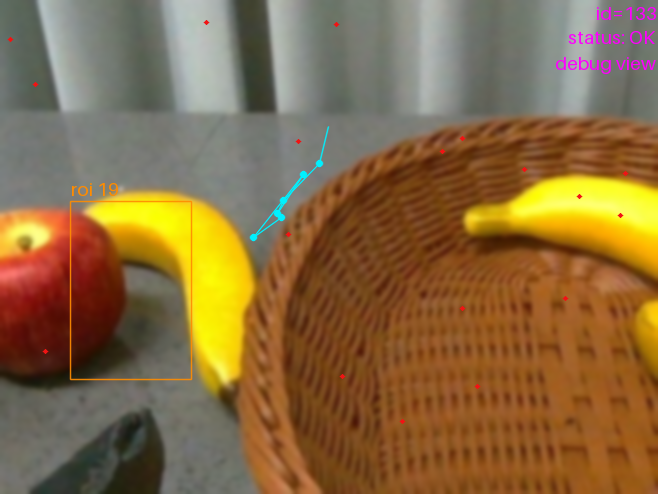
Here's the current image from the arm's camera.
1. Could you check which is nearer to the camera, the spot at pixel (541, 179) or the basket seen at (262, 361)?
It looks like the basket seen at (262, 361) is nearer.
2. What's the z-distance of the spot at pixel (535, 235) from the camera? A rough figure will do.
Estimated at 406 millimetres.
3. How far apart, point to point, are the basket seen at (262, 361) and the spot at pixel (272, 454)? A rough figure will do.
They're about 47 millimetres apart.
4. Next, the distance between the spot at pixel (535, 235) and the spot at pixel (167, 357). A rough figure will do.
I'd say 190 millimetres.
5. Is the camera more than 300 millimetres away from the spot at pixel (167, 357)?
Yes
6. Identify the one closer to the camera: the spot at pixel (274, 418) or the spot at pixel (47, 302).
The spot at pixel (274, 418) sits closer.
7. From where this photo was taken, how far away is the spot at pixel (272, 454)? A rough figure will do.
It's about 226 millimetres away.
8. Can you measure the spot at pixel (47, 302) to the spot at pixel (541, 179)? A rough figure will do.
252 millimetres
